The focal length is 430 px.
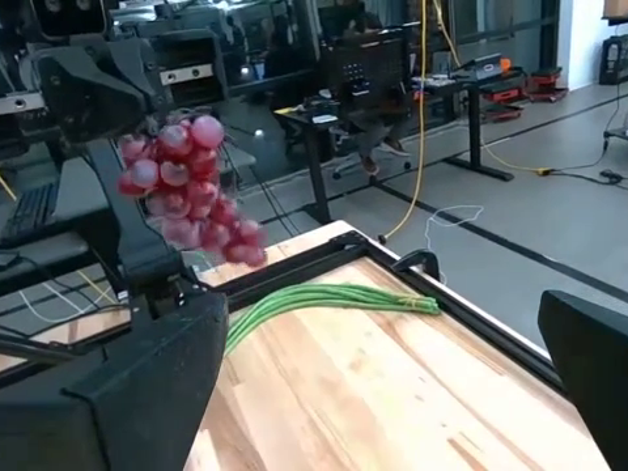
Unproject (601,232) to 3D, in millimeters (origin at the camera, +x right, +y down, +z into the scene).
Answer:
(1645, -18, 2277)

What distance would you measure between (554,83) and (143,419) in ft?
19.571

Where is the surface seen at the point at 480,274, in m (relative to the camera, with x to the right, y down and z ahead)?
(0.879, 0.203, 2.156)

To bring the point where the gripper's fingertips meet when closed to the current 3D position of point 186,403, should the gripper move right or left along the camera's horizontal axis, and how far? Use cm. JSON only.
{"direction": "left", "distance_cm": 4.5}

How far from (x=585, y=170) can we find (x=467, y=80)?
1.202m

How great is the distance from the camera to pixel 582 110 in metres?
4.354

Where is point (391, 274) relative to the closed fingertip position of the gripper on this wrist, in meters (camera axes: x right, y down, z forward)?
(0.119, 0.050, 0.633)

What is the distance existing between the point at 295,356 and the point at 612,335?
1.835ft

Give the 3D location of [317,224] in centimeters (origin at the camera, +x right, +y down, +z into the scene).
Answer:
(3.3, -8.0, 306.7)

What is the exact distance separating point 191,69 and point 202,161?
3.18 inches

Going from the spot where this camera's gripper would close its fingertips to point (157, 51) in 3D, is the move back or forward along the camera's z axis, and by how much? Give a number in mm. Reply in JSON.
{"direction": "forward", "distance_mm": 195}

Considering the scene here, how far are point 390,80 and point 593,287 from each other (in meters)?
1.575

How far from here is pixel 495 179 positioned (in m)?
3.203

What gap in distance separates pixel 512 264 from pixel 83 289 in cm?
245.1

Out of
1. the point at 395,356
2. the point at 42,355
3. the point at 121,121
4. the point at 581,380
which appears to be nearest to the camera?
the point at 581,380

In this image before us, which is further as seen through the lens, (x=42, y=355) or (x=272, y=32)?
(x=272, y=32)

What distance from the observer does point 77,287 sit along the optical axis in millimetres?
2622

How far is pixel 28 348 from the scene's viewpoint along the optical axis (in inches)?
24.74

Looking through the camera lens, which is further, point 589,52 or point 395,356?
point 589,52

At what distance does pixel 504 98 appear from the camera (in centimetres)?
485.6

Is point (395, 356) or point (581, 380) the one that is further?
point (395, 356)

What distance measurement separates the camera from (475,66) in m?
2.841

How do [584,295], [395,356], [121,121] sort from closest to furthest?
1. [121,121]
2. [395,356]
3. [584,295]

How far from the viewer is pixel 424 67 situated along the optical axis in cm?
265.4

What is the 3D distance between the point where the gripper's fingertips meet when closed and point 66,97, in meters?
0.273

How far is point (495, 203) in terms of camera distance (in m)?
2.841

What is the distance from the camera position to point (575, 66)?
491.4 cm
